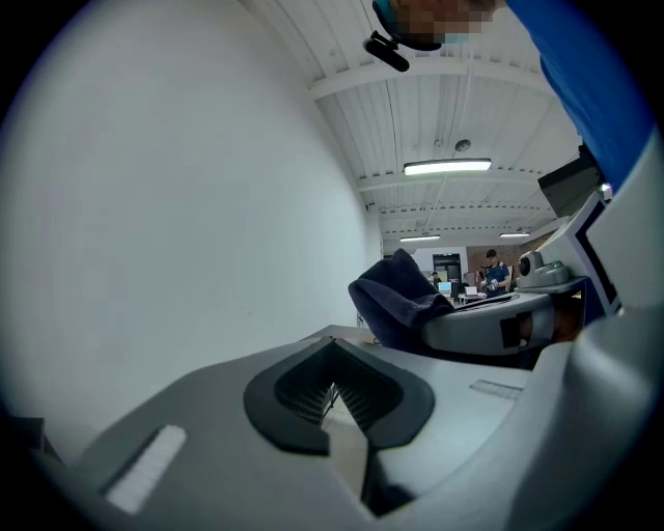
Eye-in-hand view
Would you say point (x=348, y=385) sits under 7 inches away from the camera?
yes
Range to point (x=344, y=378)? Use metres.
about 0.089 metres
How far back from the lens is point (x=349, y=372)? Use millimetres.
about 86 millimetres
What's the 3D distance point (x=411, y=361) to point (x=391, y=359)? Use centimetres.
about 1.1 centimetres
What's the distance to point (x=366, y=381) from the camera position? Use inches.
about 3.0 inches
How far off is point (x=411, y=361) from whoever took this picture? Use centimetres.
about 7.1 centimetres
